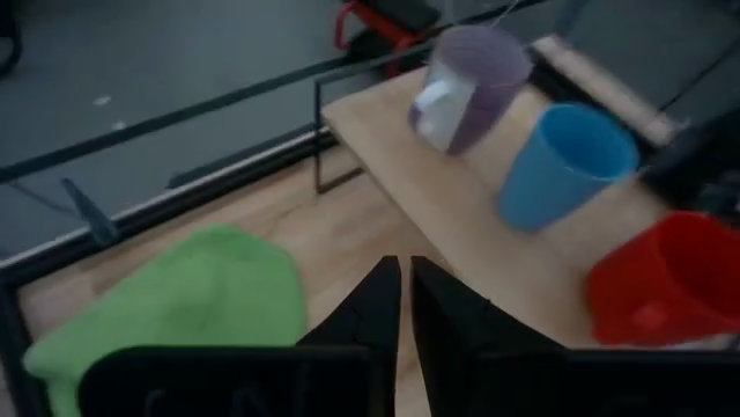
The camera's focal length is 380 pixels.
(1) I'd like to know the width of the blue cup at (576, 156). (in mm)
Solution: ~72 millimetres
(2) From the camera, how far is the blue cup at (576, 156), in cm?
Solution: ~32.3 centimetres
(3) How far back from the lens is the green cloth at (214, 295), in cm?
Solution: ~40.9 centimetres
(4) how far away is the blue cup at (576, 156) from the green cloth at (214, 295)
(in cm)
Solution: ~38.7 centimetres
